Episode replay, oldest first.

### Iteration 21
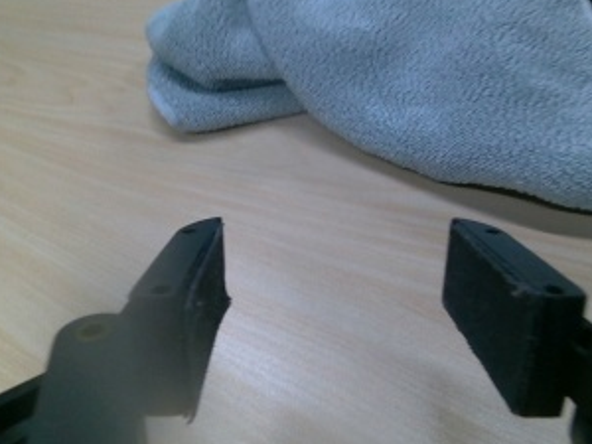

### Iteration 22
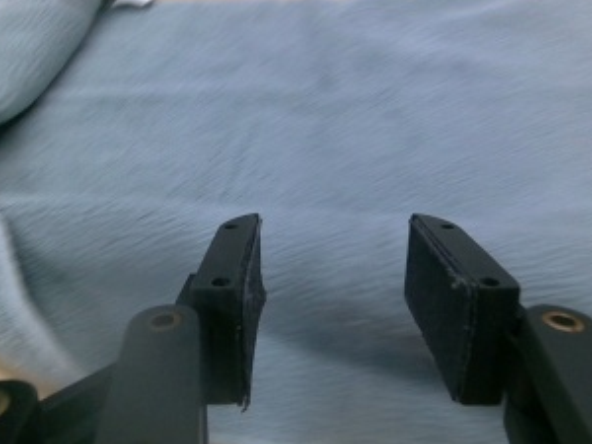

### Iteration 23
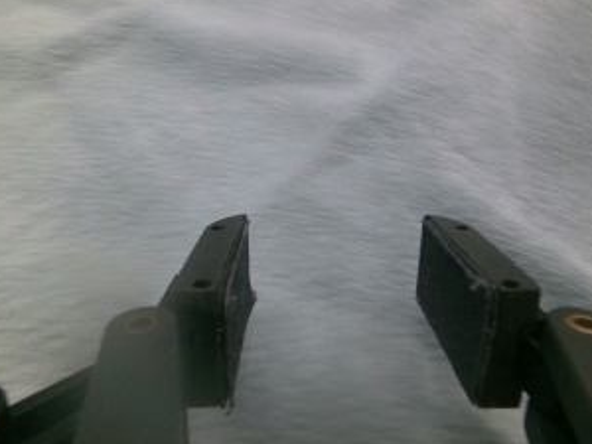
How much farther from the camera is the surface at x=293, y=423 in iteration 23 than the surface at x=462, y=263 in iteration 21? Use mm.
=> 26 millimeters
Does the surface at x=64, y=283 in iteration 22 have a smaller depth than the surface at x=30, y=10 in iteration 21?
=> yes
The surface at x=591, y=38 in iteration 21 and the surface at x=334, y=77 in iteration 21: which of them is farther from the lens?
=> the surface at x=334, y=77 in iteration 21
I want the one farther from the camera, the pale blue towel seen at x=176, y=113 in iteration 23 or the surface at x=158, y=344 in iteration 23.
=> the pale blue towel seen at x=176, y=113 in iteration 23
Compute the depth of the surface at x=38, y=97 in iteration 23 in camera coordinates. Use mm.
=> 186 millimeters
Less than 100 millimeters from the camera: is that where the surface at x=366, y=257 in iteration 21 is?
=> no
